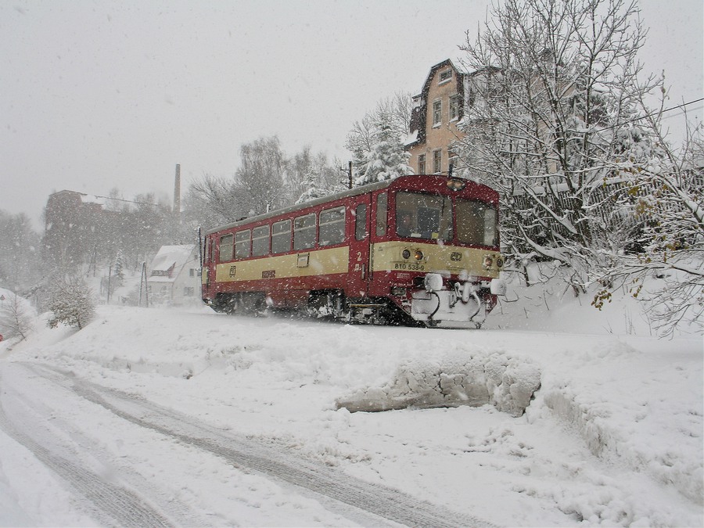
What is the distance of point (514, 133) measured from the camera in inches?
542

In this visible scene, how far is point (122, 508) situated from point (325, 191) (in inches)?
1270

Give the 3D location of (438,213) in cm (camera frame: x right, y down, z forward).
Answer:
(178, -104, 1086)

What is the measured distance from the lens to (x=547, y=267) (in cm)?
1516

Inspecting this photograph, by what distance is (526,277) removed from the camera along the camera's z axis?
15234mm

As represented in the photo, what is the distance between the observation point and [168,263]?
214 feet

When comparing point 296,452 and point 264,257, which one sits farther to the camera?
point 264,257

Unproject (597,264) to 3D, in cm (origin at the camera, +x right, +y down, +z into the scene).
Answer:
(549, 0, 1183)

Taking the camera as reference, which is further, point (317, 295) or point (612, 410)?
point (317, 295)

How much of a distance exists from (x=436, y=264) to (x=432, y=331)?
7.82ft

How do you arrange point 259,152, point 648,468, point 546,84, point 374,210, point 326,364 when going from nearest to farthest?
point 648,468 → point 326,364 → point 374,210 → point 546,84 → point 259,152

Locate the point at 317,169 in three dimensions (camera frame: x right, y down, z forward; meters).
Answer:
(-3.29, -8.94, 49.94)

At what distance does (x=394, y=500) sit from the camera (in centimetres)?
374

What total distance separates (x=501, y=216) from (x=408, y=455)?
11.1 m

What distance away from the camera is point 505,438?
4.91 metres

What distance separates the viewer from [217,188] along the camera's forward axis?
135 ft

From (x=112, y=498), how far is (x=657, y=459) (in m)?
3.78

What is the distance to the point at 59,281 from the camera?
74.4 ft

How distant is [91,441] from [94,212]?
80.4 metres

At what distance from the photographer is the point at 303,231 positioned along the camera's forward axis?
42.3ft

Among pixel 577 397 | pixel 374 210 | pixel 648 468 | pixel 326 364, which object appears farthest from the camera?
pixel 374 210

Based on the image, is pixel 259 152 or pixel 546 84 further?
pixel 259 152

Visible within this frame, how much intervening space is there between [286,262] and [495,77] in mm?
7587
